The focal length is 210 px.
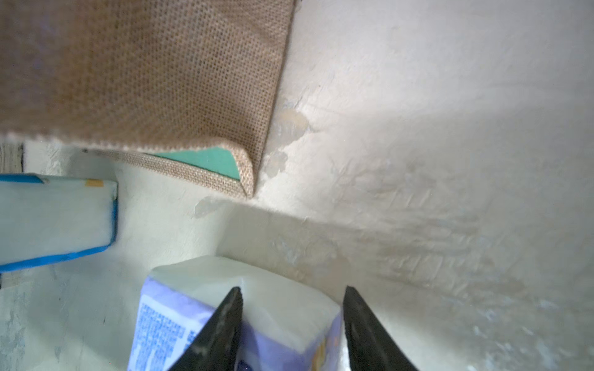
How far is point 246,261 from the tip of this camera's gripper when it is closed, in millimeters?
65

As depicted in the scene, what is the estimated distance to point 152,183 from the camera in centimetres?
20.1

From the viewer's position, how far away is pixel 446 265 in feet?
0.34

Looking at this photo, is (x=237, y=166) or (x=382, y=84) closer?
(x=382, y=84)

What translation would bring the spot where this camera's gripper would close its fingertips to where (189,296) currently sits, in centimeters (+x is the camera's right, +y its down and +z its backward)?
(-5.6, 0.5, -1.5)

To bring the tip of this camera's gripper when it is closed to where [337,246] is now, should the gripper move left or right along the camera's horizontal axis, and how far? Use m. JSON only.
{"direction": "right", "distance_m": 0.026}

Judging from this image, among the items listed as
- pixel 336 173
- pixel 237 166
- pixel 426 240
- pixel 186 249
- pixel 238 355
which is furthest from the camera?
pixel 186 249

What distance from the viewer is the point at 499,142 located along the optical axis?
99mm

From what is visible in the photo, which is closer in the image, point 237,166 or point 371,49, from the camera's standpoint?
point 371,49

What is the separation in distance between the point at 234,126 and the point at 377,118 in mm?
89

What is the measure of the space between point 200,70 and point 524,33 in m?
0.16

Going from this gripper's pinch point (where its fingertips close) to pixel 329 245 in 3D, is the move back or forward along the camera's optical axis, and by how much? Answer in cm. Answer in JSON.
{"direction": "forward", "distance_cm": 3.2}

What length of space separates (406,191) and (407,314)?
2.36 inches

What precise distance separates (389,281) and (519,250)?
0.06m

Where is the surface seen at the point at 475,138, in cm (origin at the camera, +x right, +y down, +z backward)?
(8.9, -2.1, -10.2)

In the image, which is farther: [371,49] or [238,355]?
[371,49]

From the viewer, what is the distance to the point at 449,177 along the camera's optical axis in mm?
105

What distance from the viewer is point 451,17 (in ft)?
0.36

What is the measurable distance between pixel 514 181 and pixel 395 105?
6.4 centimetres

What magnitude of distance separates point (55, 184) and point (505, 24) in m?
0.33

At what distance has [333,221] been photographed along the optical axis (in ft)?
0.42

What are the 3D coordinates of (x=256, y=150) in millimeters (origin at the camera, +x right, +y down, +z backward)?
(-26, -22, -147)

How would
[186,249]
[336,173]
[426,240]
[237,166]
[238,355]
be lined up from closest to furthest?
[238,355], [426,240], [336,173], [237,166], [186,249]

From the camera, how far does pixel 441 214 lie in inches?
4.16

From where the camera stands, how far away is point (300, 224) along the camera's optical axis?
136 mm

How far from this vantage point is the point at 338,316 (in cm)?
11.5

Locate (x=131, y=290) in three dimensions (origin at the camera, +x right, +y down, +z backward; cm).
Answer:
(-15.7, 9.6, -20.2)
